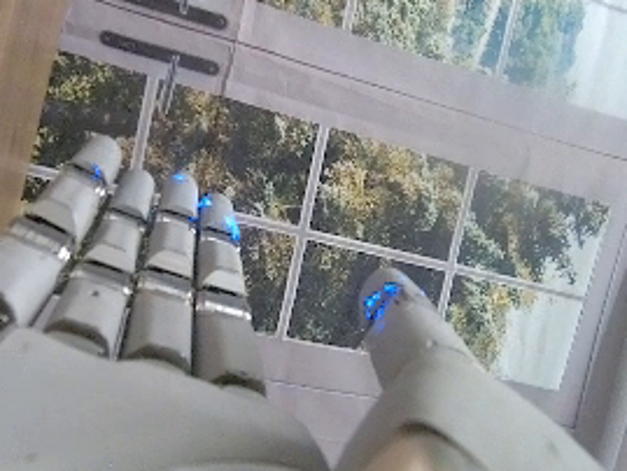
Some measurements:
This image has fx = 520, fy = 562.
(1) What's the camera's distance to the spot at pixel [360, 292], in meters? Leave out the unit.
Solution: 0.630
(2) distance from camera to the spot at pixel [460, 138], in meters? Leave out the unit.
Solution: 0.654
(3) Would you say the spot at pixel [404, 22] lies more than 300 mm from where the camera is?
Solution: yes
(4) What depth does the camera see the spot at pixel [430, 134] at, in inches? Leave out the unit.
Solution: 25.2
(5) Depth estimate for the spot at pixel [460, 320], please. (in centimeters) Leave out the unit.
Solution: 68.0
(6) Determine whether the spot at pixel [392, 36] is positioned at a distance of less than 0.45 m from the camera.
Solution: no
